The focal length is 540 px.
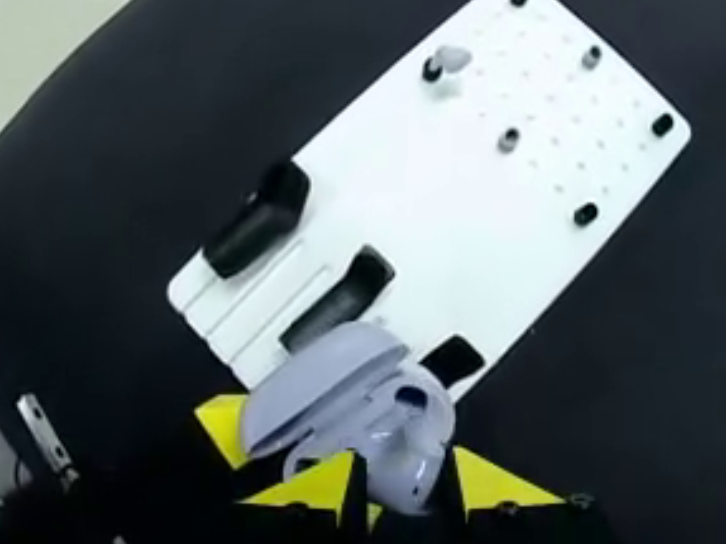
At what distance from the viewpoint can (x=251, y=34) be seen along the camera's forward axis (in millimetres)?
313

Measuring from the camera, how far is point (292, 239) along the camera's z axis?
290mm

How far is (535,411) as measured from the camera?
0.891 feet

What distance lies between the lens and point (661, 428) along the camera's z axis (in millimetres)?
264

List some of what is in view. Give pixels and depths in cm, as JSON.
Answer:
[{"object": "case", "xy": [332, 383], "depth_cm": 13.1}]

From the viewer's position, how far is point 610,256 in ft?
0.910

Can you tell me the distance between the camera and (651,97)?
285 mm

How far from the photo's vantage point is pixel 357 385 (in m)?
0.135

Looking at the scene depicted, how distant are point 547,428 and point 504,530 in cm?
19.6

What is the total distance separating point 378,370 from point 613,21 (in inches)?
11.52

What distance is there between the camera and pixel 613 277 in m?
0.276

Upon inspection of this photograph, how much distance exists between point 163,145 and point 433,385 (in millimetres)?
245

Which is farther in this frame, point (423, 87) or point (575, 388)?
point (423, 87)

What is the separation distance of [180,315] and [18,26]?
0.289m

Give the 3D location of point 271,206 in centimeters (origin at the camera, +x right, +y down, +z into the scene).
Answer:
(-4.6, -3.3, 26.6)

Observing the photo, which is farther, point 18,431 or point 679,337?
point 18,431

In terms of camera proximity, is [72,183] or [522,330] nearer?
[522,330]

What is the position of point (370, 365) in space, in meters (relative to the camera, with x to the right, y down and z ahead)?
(0.002, 0.023, 0.133)
